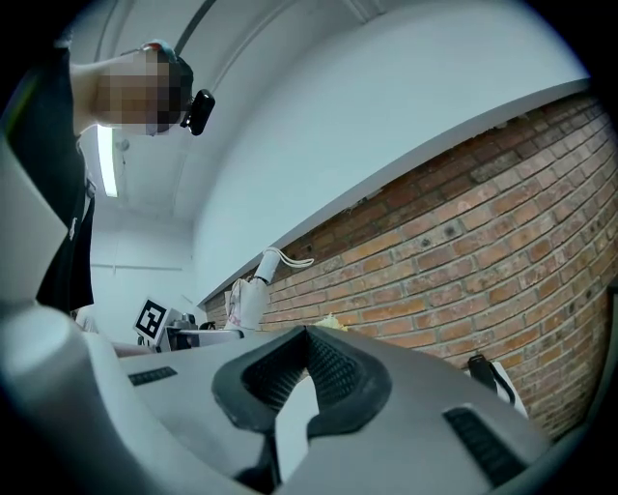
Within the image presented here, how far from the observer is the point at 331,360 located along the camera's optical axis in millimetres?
75

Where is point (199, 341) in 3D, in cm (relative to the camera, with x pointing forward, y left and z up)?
(16.0, 16.0, -13.3)

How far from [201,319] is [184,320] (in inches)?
98.85

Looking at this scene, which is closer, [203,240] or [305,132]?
[305,132]

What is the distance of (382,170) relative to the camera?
1.197ft

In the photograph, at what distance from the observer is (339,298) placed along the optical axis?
1.841 ft

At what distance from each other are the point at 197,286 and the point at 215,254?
115.4 cm

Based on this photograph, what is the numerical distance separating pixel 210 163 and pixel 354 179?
209.6cm

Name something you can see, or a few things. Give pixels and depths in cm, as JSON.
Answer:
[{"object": "umbrella", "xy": [250, 296], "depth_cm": 23.0}]

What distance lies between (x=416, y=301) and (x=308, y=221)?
461 mm

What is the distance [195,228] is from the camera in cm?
218.5

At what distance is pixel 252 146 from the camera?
933 millimetres

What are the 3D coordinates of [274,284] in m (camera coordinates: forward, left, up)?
(0.831, 0.207, -0.205)

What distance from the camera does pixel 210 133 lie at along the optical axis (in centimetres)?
122.9

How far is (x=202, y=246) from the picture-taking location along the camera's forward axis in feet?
5.517

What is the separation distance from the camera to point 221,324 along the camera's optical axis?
1454 mm

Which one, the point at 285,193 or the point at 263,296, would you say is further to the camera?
the point at 285,193

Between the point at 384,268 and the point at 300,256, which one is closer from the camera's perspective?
the point at 384,268
